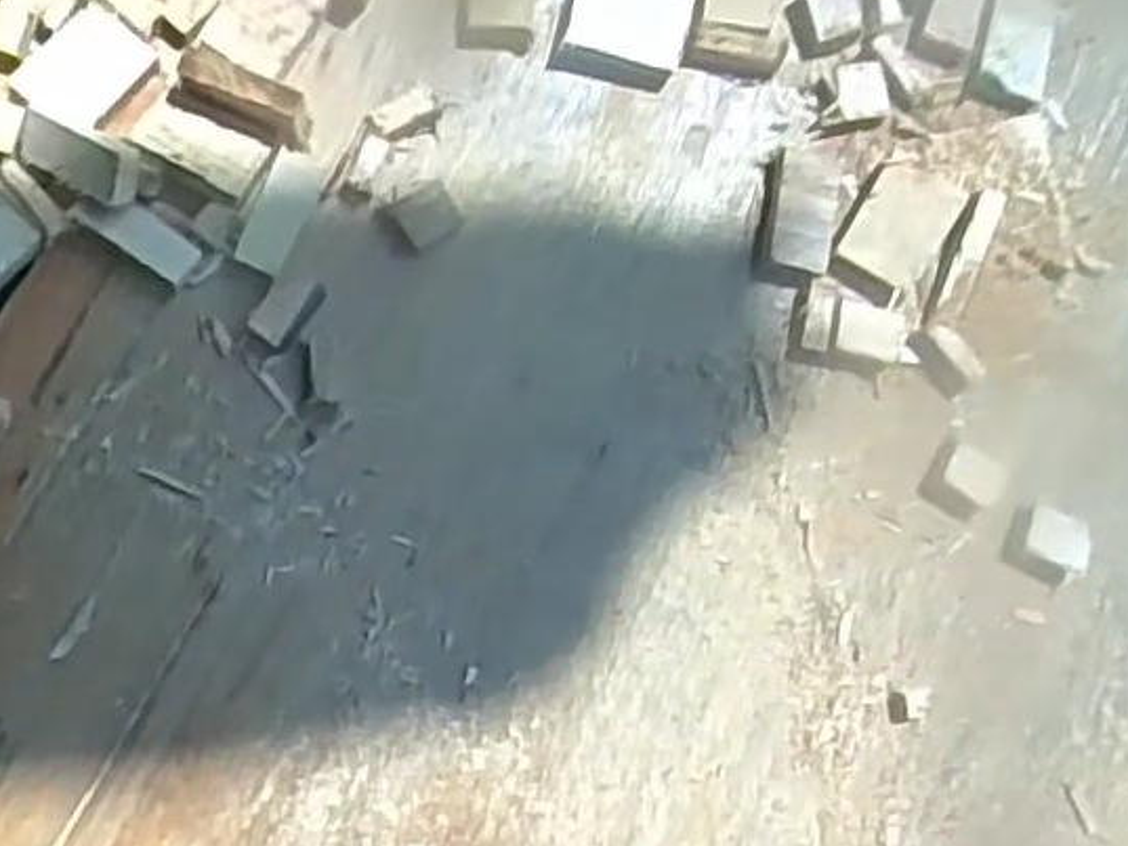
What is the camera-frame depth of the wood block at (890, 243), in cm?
34.0
